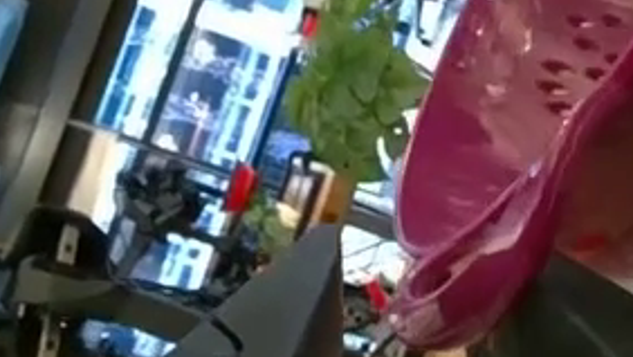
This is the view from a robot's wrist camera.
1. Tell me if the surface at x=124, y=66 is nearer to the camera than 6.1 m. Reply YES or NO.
YES
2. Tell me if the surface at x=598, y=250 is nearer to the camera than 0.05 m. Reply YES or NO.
NO
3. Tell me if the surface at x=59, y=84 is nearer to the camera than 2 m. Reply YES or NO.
NO
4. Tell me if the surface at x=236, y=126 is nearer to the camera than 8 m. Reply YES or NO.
YES
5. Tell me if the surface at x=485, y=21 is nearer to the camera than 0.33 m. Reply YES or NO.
YES
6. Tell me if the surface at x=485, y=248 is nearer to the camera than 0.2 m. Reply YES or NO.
YES
